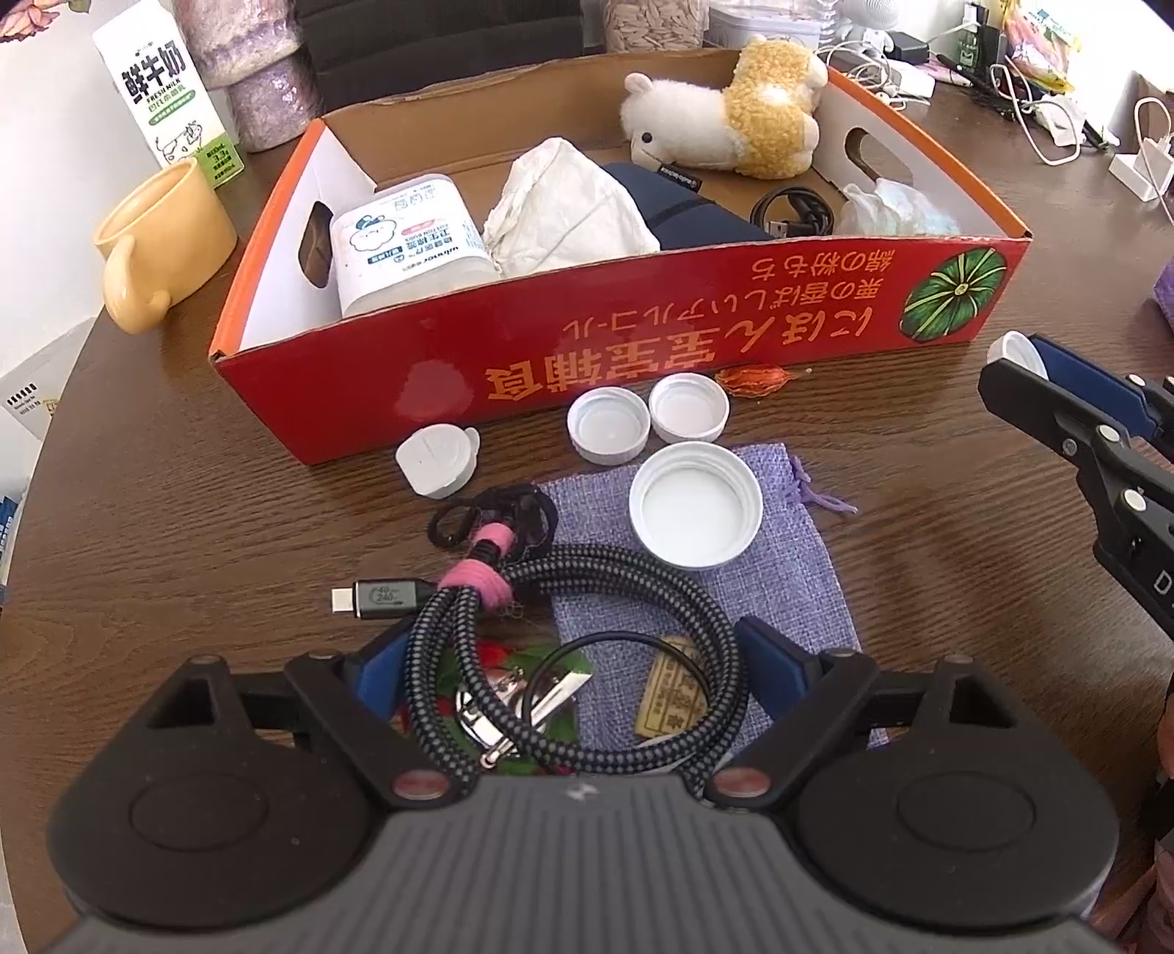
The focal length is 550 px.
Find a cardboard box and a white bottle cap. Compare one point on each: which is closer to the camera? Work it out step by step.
Cardboard box: at (336, 389), depth ≈ 17.2 cm
White bottle cap: at (609, 422), depth ≈ 20.0 cm
Comparison: 17.2 < 20.0
Answer: cardboard box
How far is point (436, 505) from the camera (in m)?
0.197
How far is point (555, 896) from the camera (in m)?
0.042
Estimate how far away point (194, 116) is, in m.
0.315
